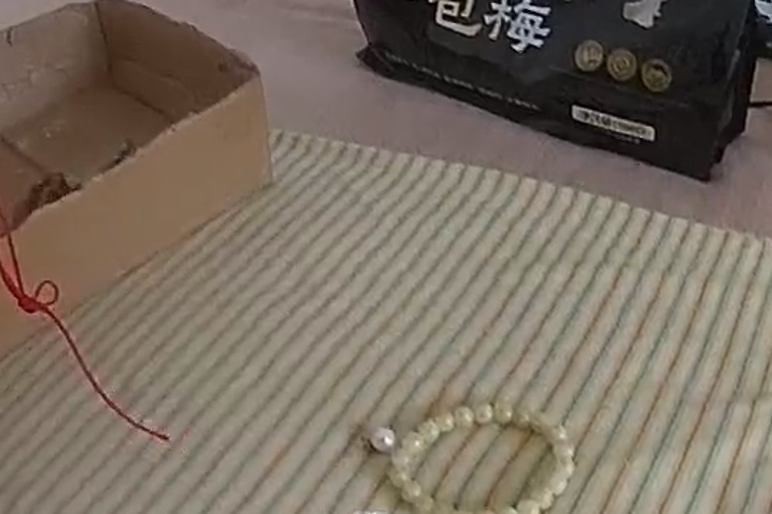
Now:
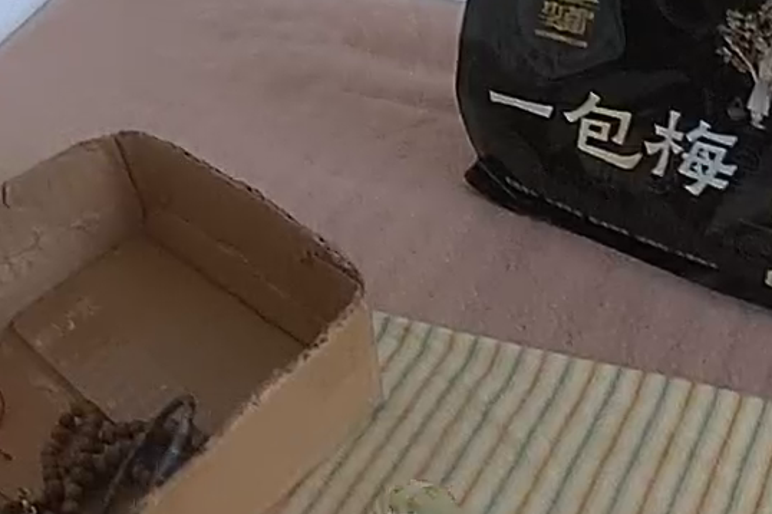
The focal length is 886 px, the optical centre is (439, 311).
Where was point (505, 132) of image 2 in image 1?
[386, 18]
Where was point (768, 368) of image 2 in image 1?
[571, 173]
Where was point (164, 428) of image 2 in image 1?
hidden
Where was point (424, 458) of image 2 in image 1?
[295, 213]
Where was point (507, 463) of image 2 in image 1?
[356, 215]
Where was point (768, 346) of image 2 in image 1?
[574, 162]
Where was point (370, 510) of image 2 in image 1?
[252, 239]
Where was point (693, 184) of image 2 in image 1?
[518, 44]
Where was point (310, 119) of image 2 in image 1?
[245, 22]
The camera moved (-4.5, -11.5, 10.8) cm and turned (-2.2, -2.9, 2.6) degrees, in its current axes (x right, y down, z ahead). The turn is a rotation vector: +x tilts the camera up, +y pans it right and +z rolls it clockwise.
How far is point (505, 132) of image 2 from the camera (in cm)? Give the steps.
Match in image 1: (386, 18)
Lens distortion: too large to triangulate
Depth by eye ≈ 38.7 cm
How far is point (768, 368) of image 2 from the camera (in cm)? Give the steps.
Match in image 1: (571, 173)
Lens distortion: too large to triangulate
Depth by eye ≈ 33.6 cm
